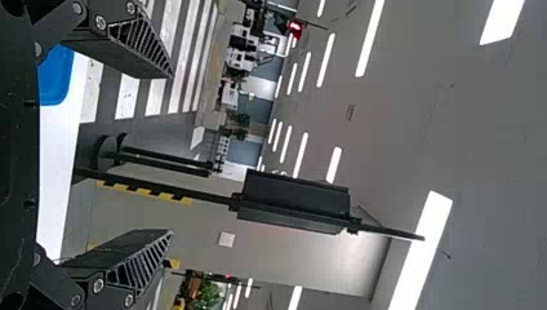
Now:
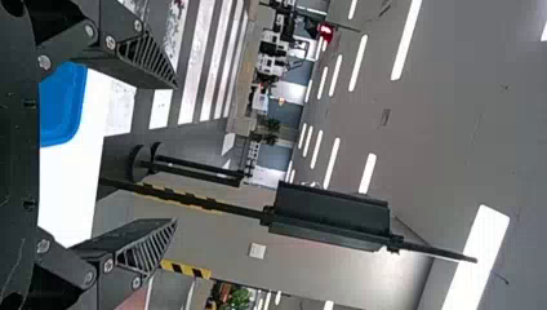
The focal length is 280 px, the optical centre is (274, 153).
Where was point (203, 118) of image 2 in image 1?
[171, 110]
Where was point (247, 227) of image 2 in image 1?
[216, 216]
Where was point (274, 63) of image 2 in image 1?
[244, 58]
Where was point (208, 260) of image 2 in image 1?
[177, 250]
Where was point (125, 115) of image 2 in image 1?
[90, 104]
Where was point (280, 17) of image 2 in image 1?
[250, 11]
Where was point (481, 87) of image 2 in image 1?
[433, 84]
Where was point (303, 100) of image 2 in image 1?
[273, 95]
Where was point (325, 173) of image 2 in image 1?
[294, 168]
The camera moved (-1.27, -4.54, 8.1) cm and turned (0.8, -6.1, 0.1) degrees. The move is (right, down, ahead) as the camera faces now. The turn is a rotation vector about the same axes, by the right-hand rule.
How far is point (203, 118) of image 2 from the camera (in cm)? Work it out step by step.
Same point in image 1: (171, 110)
Lens distortion: small
Without the rotation = (171, 110) rotated by (-0.8, 6.1, -0.1) degrees = (204, 115)
Disparity in y = 115 - 118 = -3 px, too small to triangulate
Depth by eye ~ 414.9 cm
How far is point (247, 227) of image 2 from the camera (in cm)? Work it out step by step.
Same point in image 1: (216, 216)
Lens distortion: small
Without the rotation = (216, 216) rotated by (-0.8, 6.1, -0.1) degrees = (247, 219)
Disparity in y = 219 - 227 = -8 px, too small to triangulate
Depth by eye ~ 236.5 cm
